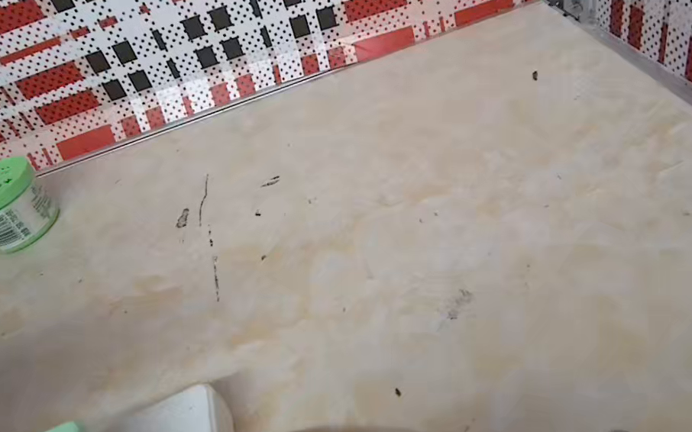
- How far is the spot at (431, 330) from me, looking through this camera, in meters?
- 0.283 m
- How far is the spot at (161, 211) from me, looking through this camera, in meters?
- 0.429 m
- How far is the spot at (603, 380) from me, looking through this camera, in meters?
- 0.241 m
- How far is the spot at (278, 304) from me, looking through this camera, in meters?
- 0.324 m
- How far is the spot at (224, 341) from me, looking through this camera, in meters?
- 0.315 m
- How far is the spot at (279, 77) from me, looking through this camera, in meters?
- 0.574 m
